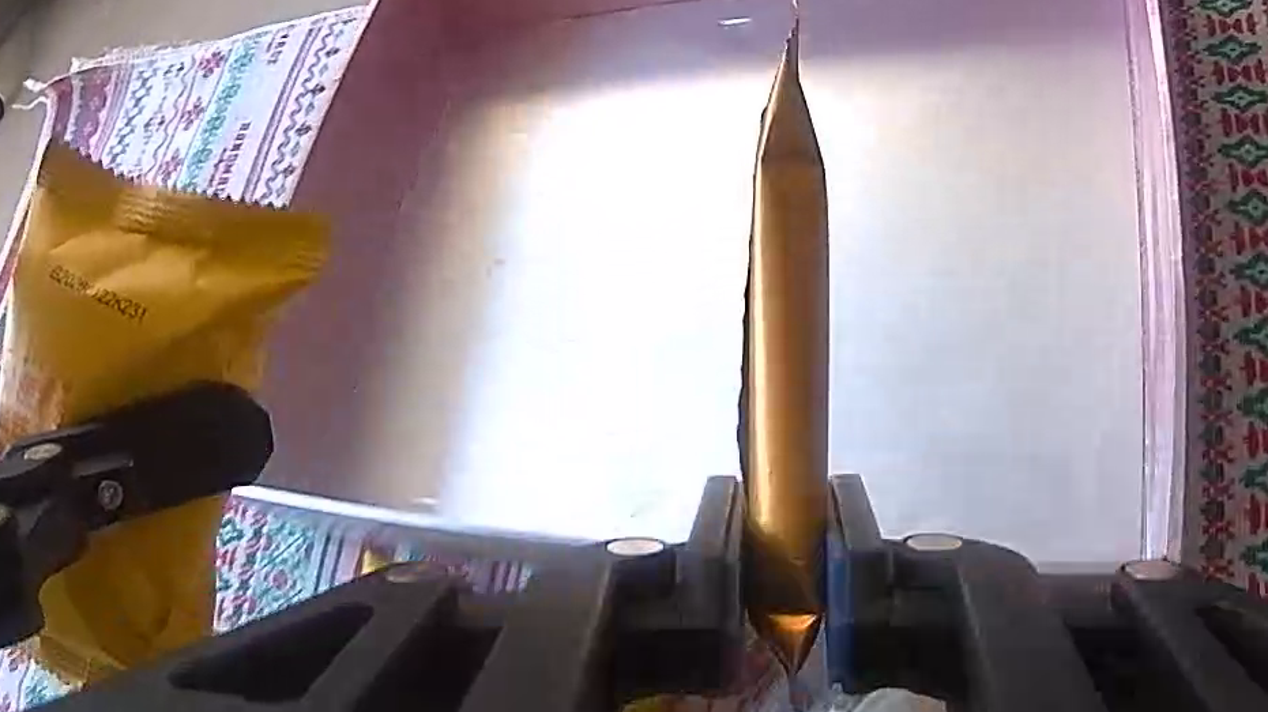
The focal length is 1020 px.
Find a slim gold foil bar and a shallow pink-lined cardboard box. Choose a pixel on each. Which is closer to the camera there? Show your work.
Slim gold foil bar: pixel (785, 296), depth: about 12.8 cm
Shallow pink-lined cardboard box: pixel (512, 346), depth: about 29.5 cm
Comparison: 12.8 < 29.5
Closer to the camera: slim gold foil bar
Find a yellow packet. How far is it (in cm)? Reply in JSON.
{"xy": [142, 290], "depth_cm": 15.9}
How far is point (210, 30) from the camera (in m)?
1.099
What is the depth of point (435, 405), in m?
0.294
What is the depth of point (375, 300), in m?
0.321
